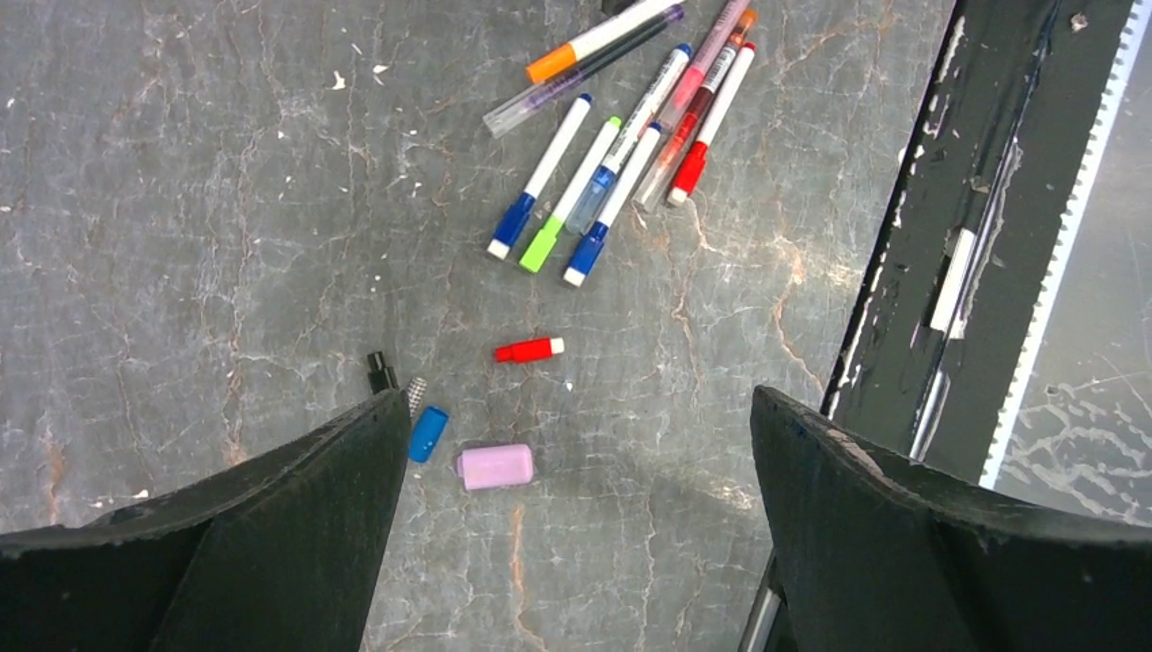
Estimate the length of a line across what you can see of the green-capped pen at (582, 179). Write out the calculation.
Actual size ≈ 10.7 cm
Endpoints: (526, 270), (619, 120)
Size in the image = √((619 - 526)² + (270 - 120)²) = 176 px
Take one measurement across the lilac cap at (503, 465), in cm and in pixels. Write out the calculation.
Actual size ≈ 4.4 cm
Endpoints: (456, 471), (532, 462)
Size in the image = √((532 - 456)² + (471 - 462)²) = 77 px
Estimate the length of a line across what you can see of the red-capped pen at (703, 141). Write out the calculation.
Actual size ≈ 11.3 cm
Endpoints: (674, 205), (748, 43)
Size in the image = √((748 - 674)² + (205 - 43)²) = 178 px
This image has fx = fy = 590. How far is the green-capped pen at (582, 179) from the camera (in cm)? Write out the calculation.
Distance from the camera = focal length × actual size / size in the image = 590 × 10.7 / 176 = 35.9 cm
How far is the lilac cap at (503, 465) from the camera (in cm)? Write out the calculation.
Distance from the camera = focal length × actual size / size in the image = 590 × 4.4 / 77 = 33.7 cm
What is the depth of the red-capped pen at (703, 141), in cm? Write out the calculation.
Distance from the camera = focal length × actual size / size in the image = 590 × 11.3 / 178 = 37.5 cm
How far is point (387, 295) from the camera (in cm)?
35.1
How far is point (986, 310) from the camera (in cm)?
38.8
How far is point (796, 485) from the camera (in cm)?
11.5
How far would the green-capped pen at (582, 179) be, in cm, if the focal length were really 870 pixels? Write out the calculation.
Distance from the camera = focal length × actual size / size in the image = 870 × 10.7 / 176 = 52.9 cm
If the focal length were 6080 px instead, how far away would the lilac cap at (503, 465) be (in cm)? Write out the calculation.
Distance from the camera = focal length × actual size / size in the image = 6080 × 4.4 / 77 = 347.4 cm
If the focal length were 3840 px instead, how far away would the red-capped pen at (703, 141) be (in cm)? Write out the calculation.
Distance from the camera = focal length × actual size / size in the image = 3840 × 11.3 / 178 = 243.8 cm
